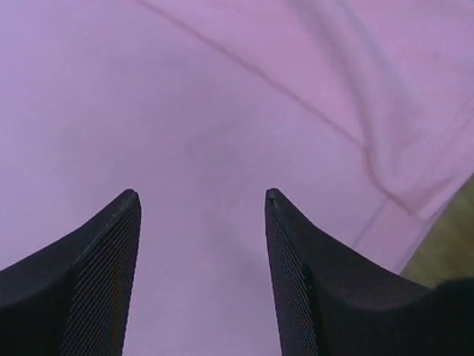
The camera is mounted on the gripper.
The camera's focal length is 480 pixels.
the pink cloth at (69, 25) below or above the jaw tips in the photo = above
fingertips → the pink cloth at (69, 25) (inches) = 5.8
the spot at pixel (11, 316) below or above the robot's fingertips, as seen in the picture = below
